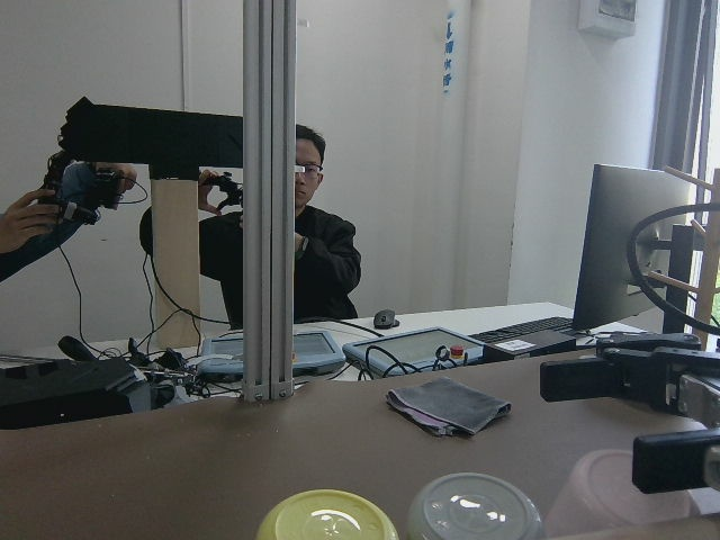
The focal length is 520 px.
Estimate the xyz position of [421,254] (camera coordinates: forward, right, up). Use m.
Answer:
(2.964, 0.344, 0.103)

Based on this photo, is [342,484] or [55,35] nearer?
[342,484]

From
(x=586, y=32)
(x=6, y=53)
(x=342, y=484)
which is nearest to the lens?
(x=342, y=484)

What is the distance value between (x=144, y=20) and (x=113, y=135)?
1.50 meters

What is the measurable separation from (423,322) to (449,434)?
892 millimetres

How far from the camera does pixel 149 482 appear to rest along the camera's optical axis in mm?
515

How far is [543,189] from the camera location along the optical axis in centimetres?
249.6

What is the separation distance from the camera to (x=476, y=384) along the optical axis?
2.610 feet

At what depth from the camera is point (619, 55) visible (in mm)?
2610

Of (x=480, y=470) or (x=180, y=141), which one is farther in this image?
(x=180, y=141)

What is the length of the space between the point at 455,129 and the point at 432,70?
1.251 feet

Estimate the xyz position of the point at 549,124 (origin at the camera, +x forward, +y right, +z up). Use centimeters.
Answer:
(245.3, 88.6, 69.8)

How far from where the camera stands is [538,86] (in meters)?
2.38

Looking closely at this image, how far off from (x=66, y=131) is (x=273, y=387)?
79.8cm

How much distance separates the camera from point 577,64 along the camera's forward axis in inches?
97.62

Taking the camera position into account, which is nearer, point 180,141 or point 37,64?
point 180,141

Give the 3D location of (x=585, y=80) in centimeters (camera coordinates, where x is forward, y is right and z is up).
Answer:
(252.1, 108.5, 93.0)

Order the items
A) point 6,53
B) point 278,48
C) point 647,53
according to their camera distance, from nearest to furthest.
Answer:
point 278,48, point 6,53, point 647,53

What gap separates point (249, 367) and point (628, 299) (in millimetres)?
838

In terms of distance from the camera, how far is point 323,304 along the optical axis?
1.66 meters

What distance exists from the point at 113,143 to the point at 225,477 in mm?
876

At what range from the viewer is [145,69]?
2351 mm

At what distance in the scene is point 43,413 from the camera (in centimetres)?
65.4
